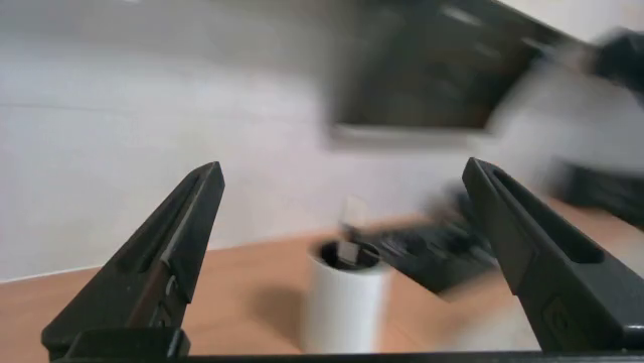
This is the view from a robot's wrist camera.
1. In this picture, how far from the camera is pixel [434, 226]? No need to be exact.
1.42 m.
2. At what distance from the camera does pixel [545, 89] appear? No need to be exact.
1.66 m.
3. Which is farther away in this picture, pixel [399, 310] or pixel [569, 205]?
Pixel [569, 205].
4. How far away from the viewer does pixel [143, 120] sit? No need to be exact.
0.80 m.
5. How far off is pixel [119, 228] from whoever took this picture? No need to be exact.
0.85 m.
